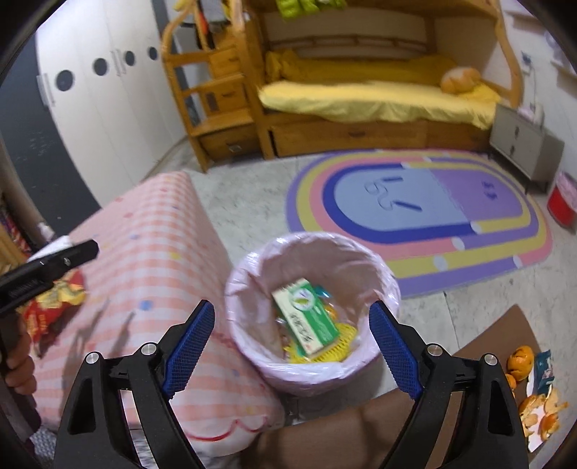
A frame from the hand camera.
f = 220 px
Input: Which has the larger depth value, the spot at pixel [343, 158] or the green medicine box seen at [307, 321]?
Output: spot at pixel [343, 158]
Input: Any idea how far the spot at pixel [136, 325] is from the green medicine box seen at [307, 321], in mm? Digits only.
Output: 334
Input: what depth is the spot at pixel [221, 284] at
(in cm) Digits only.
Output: 38.4
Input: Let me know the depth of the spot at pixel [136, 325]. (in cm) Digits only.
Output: 17.3
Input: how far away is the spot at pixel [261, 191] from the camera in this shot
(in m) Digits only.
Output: 1.041
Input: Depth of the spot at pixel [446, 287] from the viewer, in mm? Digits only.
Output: 556
